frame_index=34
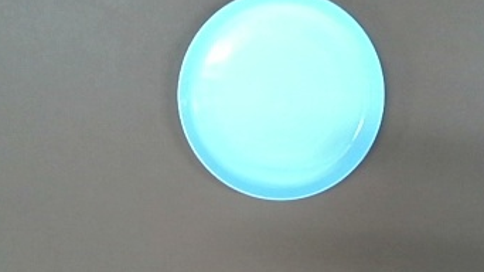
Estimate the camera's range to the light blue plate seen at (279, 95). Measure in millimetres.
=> 502 mm
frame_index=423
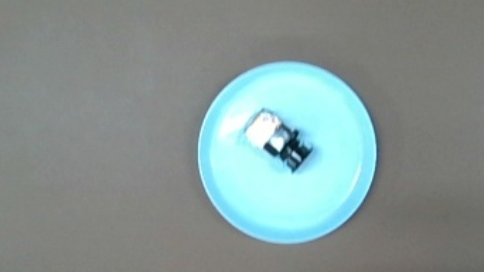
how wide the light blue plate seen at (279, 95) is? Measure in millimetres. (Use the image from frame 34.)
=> 186 mm
